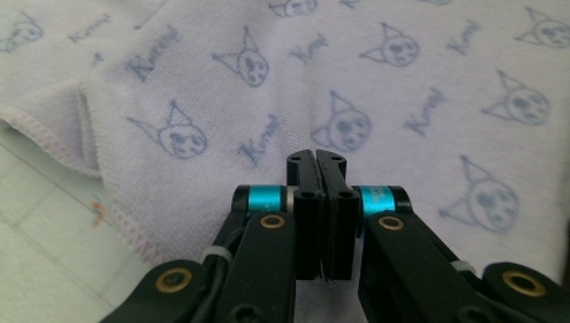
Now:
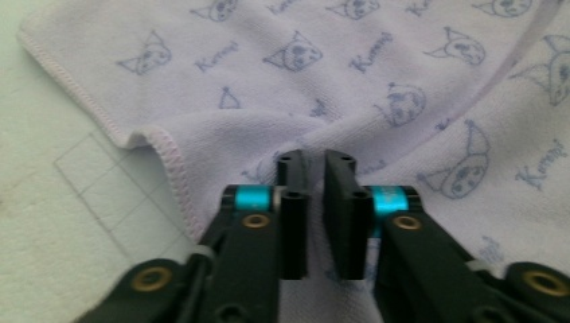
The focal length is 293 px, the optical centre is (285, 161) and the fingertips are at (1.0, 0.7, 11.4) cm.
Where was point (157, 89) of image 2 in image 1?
[28, 63]
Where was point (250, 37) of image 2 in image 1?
[122, 9]
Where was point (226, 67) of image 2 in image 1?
[99, 38]
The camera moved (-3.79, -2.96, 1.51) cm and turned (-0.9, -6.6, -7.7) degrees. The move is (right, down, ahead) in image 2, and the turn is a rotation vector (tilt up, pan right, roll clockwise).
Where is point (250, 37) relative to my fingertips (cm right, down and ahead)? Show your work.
Same point in image 1: (122, 9)
Lens distortion: small
Corrected for the turn = (122, 9) rotated by (0.9, 6.6, 7.7) degrees = (183, -6)
Disparity in x = 183 - 250 = -67 px
Pixels from centre = 183 - 285 = -102 px
Depth = (focal length * move right - pixels from centre * move ahead) / disparity = (293 * (-3.79) - (-102) * 1.51) / (-67) = (-1110.47 - (-154.02)) / (-67) = -956.45 / (-67) = 14.3 cm
Right of the camera = (x - centre x) * depth / focal length = (250 - 285) * 14.3 / 293 = -1.7 cm
Down from the camera = (y - centre y) * depth / focal length = (37 - 161) * 14.3 / 293 = -6.1 cm
From the fingertips = (right, down, depth) - fingertips = (-1.7, -6.1, 14.3) - (1.0, 0.7, 11.4) = (-2.7, -6.8, 2.9) cm
Between the fingers? no
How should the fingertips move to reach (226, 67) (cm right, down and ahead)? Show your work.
Same point in image 1: (99, 38)
Lens distortion: small
Corrected for the turn = (99, 38) rotated by (0.9, 6.6, 7.7) degrees = (159, 20)
Disparity in x = 159 - 226 = -67 px
Pixels from centre = 159 - 285 = -126 px
Depth = (focal length * move right - pixels from centre * move ahead) / disparity = (293 * (-3.79) - (-126) * 1.51) / (-67) = (-1110.47 - (-190.26)) / (-67) = -920.21 / (-67) = 13.7 cm
Right of the camera = (x - centre x) * depth / focal length = (226 - 285) * 13.7 / 293 = -2.8 cm
Down from the camera = (y - centre y) * depth / focal length = (67 - 161) * 13.7 / 293 = -4.4 cm
From the fingertips = (right, down, depth) - fingertips = (-2.8, -4.4, 13.7) - (1.0, 0.7, 11.4) = (-3.8, -5.1, 2.3) cm
Between the fingers? no
